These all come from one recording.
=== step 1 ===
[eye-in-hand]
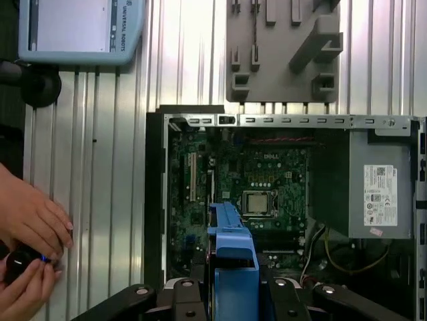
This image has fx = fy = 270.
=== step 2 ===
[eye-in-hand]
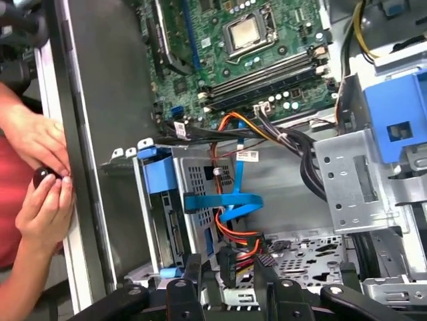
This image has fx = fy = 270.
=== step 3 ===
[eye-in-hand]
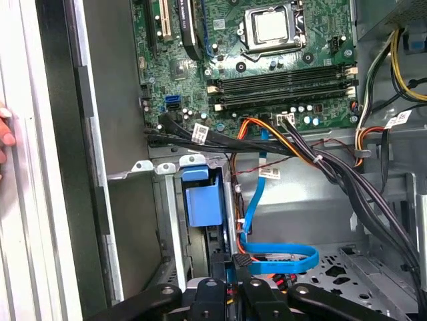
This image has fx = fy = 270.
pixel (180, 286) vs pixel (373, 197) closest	pixel (180, 286)
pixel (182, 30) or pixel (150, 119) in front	pixel (182, 30)
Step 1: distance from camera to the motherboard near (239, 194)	48.1 cm
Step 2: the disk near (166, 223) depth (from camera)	23.4 cm
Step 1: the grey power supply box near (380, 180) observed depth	33.4 cm
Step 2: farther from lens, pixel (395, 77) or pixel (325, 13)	pixel (325, 13)
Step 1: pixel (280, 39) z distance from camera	48.9 cm
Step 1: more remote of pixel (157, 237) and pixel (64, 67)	pixel (64, 67)
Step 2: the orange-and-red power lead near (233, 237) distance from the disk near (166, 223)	7.0 cm
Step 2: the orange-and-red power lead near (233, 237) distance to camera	26.1 cm
